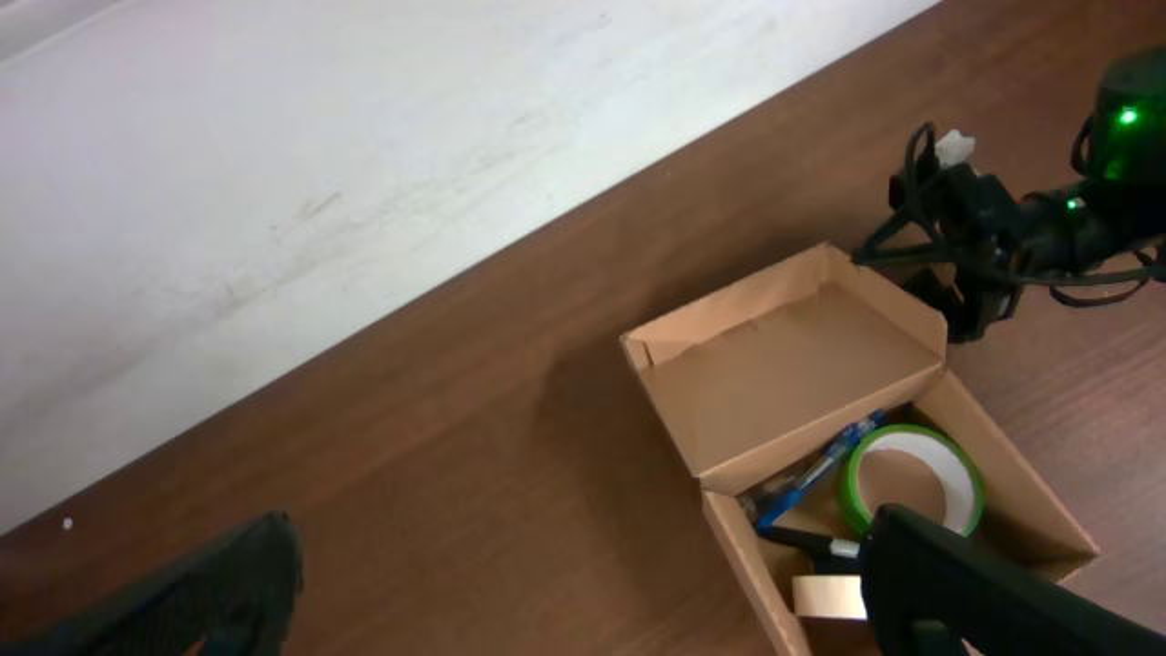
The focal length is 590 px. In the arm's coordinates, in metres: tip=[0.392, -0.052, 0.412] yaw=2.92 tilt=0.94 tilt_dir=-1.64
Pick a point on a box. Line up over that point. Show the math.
Box: at (804, 348)
Where the gripper would land: (684, 609)
Gap right in the image ≈ 0.112 m
Gap up in the image ≈ 0.195 m
Image right, in the arm's axes = (cos(yaw), sin(yaw)) = (cos(2.92), sin(2.92)) = (-0.976, 0.220)
Image up, in the arm's axes = (-sin(yaw), cos(yaw)) = (-0.220, -0.976)
Move = gap right * image right + gap up * image up = 0.112 * (-0.976, 0.220) + 0.195 * (-0.220, -0.976) = (-0.152, -0.166) m
Goal = tip + move = (0.392, -0.052) + (-0.152, -0.166) = (0.240, -0.218) m
Distance to move = sqrt((-0.152)^2 + (-0.166)^2) = 0.225 m
Lined up to begin with (within 0.02 m)? 0.225 >= 0.02, so no
